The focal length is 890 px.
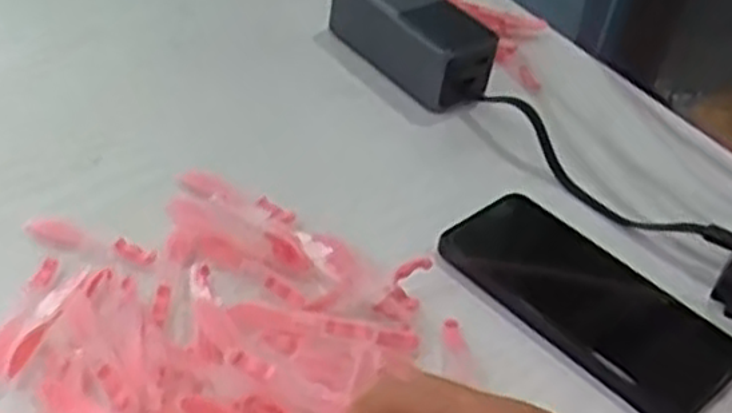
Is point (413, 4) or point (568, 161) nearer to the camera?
point (413, 4)

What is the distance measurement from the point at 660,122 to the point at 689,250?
0.547 feet

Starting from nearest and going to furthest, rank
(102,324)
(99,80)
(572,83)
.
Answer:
(102,324) → (99,80) → (572,83)

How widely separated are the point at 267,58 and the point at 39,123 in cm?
16.7

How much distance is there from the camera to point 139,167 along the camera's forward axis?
1.768 ft

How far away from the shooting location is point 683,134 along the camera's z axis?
0.654 metres

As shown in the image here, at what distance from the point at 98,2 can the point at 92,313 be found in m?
0.349

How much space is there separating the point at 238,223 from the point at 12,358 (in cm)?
14.0

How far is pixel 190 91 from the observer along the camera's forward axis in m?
0.599

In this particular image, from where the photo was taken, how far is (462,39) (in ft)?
1.981

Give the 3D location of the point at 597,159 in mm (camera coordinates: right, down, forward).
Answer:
(184, -37, 726)

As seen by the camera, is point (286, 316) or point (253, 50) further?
point (253, 50)

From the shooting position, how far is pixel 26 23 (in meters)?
0.647

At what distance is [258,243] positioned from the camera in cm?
47.8

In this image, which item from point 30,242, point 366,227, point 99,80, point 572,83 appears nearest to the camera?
point 30,242

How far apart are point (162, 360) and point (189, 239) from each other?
10.0 centimetres

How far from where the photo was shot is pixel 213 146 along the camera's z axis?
56.5 cm

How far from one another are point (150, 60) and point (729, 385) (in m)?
0.420

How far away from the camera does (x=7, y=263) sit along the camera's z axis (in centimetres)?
46.0

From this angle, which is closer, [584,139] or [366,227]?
[366,227]

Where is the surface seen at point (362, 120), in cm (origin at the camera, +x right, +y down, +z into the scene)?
(-0.2, -5.6, 58.8)

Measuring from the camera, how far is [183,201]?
0.507m

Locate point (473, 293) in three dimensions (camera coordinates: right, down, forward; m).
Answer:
(0.058, 0.047, 0.490)
